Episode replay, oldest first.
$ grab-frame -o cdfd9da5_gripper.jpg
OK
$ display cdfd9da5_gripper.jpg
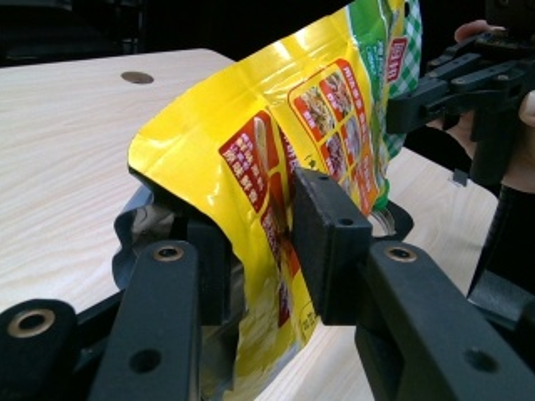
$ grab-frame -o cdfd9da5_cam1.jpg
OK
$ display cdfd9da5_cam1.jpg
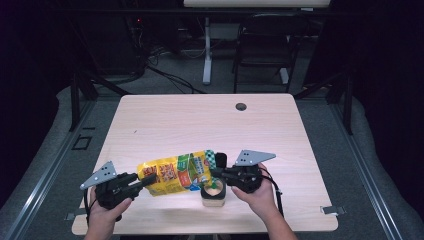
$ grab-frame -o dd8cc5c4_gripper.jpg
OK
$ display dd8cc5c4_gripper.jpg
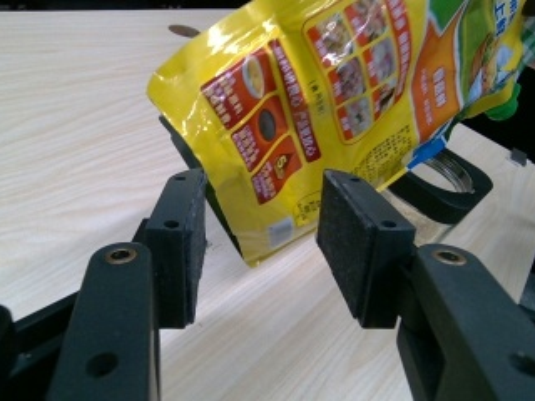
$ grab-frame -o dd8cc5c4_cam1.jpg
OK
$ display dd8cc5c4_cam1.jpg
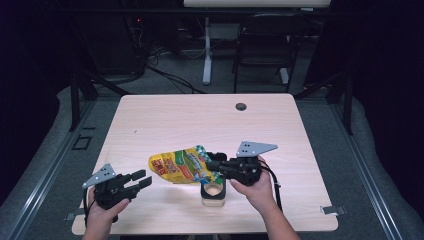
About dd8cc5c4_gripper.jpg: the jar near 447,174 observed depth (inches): 11
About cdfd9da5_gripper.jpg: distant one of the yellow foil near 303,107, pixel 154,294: yellow foil near 303,107
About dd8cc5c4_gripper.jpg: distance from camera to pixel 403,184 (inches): 9
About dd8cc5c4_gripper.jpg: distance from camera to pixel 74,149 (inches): 11
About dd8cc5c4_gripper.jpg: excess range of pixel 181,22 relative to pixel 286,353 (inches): 14
